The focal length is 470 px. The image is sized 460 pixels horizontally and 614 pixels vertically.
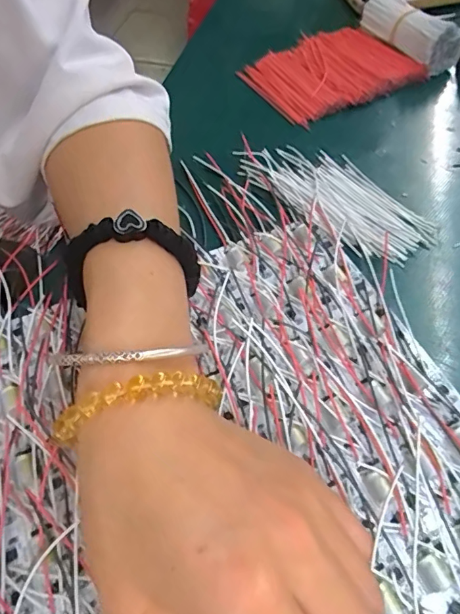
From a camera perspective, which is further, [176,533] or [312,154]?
[312,154]

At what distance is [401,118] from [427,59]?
0.07m

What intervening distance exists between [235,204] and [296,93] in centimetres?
14.3

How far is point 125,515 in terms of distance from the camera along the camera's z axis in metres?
0.14

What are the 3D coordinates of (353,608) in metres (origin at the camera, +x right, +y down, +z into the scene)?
(0.037, 0.089, 0.140)

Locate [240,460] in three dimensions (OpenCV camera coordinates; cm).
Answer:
(0.3, 5.0, 15.5)

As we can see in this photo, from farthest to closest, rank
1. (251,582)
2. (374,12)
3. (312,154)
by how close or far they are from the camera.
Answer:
(374,12), (312,154), (251,582)

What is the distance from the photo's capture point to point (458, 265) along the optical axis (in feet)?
0.92

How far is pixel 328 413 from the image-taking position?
0.707ft

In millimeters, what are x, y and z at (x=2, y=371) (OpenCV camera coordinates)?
(-112, 32, 233)

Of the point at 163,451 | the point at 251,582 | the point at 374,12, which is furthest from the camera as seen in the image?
the point at 374,12

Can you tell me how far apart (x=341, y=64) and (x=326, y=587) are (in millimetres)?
390

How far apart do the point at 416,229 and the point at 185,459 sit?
219 millimetres

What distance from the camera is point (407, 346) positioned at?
9.57 inches

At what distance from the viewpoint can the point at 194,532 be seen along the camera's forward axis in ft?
0.42

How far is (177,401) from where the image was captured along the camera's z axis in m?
0.17

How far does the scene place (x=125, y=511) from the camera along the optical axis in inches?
5.47

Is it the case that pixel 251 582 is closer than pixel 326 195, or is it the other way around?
pixel 251 582

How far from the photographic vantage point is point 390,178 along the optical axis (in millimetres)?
324

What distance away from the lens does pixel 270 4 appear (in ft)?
4.05

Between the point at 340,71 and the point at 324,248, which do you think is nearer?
the point at 324,248

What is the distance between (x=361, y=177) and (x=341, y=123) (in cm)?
6.3

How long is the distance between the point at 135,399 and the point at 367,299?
152 mm
